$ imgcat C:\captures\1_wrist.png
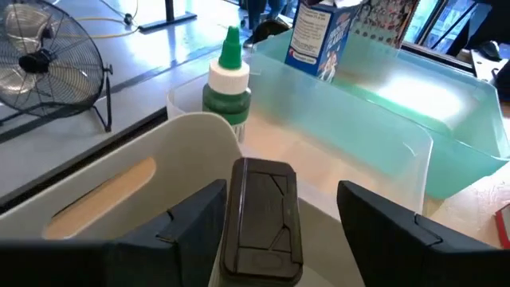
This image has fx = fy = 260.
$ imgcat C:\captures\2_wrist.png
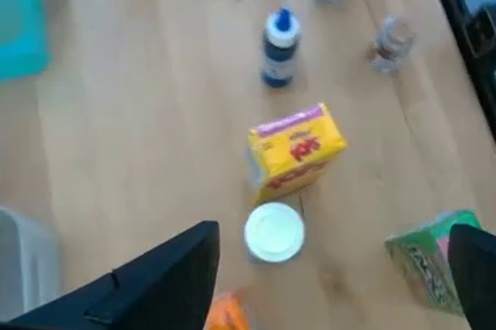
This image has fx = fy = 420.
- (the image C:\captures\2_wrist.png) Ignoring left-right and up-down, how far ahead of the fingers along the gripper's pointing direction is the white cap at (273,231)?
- 0.186m
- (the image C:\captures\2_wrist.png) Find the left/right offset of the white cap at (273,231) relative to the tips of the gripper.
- 0.026m left
